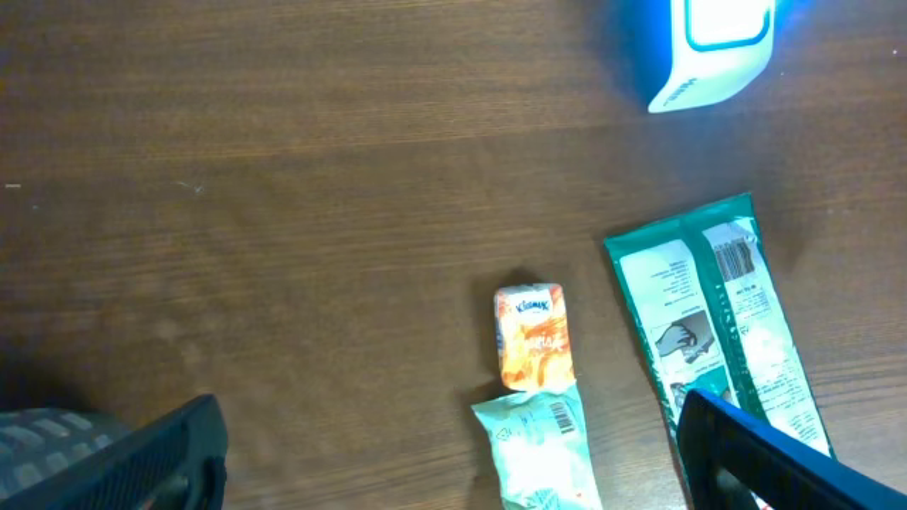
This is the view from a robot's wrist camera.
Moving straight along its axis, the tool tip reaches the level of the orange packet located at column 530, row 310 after 22.3 cm.
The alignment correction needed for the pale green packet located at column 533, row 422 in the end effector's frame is 5.8 cm to the right and 18.5 cm down.
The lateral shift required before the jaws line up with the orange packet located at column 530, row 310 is 5.7 cm to the right.
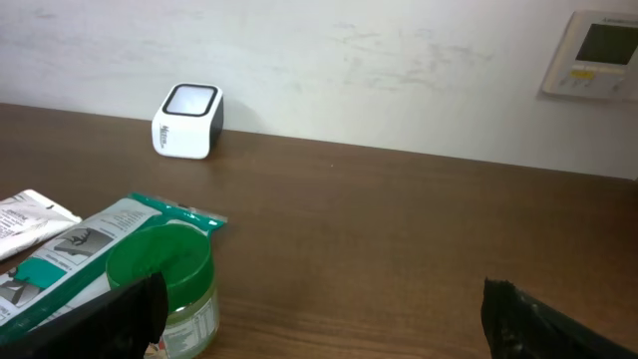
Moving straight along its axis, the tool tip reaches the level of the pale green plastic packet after 14.9 cm.
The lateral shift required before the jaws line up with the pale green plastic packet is 22.3 cm to the left.
